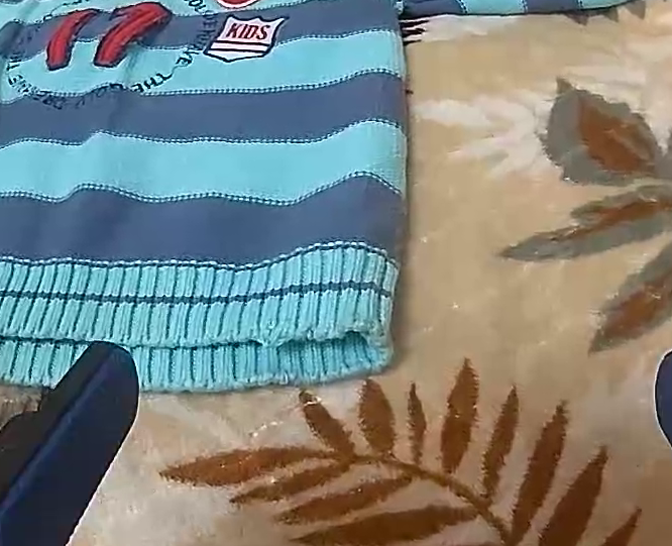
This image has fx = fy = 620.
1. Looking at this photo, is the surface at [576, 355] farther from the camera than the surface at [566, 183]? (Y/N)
N
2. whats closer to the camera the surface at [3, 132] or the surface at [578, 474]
surface at [578, 474]
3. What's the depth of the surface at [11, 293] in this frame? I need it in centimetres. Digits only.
22.5
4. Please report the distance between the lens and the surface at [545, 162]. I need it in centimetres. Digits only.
25.2
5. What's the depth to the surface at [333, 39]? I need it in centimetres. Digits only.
28.9
